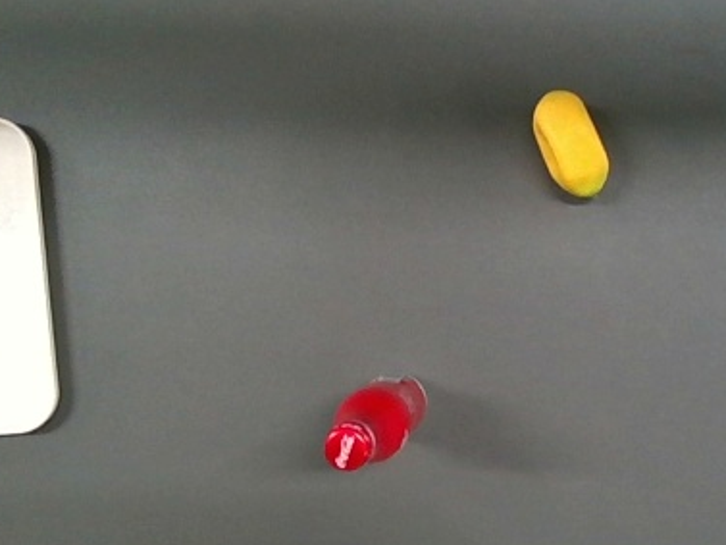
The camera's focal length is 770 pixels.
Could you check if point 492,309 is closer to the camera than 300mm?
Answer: No
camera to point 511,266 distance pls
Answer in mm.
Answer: That's 617mm.
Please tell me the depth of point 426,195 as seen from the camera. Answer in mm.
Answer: Estimated at 631mm.
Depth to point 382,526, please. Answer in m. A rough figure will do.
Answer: I'd say 0.64m.
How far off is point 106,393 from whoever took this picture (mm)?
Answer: Approximately 684mm.
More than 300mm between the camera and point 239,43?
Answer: Yes
